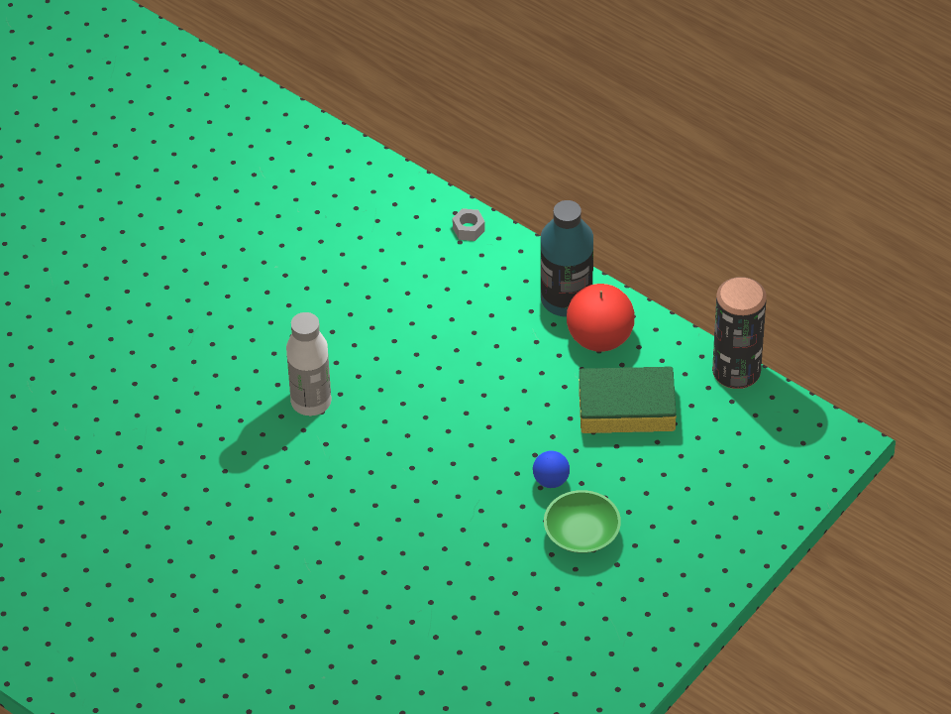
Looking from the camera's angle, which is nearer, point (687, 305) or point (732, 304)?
point (732, 304)

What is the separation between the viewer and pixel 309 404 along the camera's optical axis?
3.969 meters

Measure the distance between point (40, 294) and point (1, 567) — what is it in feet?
1.234

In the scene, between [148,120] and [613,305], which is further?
[148,120]

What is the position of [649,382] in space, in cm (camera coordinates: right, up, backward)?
(18.8, -2.7, -396.7)

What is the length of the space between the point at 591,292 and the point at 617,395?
0.124 metres

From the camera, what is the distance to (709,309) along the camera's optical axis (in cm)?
508.5

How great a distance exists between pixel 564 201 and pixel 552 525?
362mm

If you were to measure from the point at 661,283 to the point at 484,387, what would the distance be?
1.146 m

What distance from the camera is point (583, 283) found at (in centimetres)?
403.3

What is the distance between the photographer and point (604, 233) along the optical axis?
203.77 inches

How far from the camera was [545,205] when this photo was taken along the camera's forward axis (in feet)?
17.093

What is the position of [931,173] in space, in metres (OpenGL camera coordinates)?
(0.652, 0.263, -5.239)

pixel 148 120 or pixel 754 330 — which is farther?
pixel 148 120

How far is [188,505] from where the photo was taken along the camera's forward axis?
3911 millimetres

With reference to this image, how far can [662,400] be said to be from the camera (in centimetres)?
395.1

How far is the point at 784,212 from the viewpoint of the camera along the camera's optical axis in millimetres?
5195
